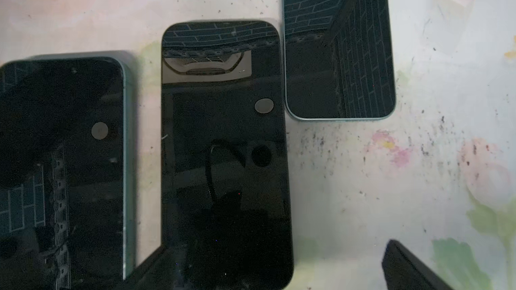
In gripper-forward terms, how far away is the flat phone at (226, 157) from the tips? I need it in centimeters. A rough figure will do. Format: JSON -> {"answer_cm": 5}
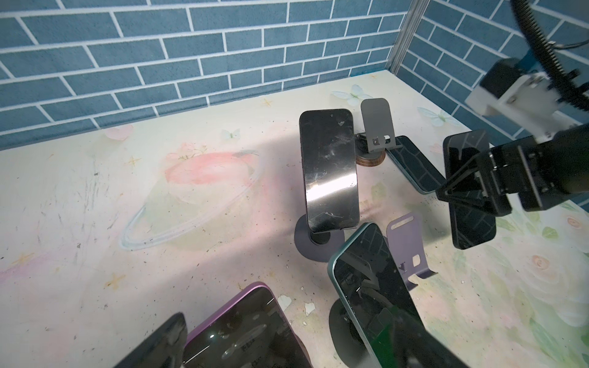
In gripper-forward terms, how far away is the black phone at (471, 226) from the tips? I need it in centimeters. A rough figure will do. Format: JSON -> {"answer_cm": 16}
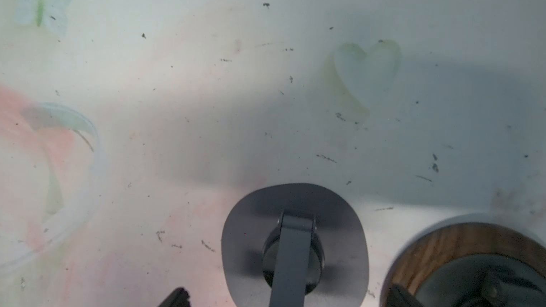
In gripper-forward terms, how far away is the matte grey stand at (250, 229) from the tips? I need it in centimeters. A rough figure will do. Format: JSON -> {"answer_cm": 5}
